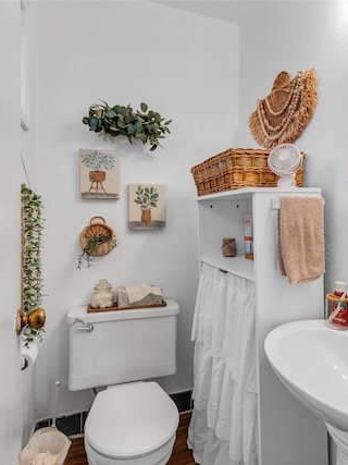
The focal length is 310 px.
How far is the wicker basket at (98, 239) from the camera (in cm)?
175.2
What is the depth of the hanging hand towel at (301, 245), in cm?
114.3
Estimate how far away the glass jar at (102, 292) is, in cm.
169.4
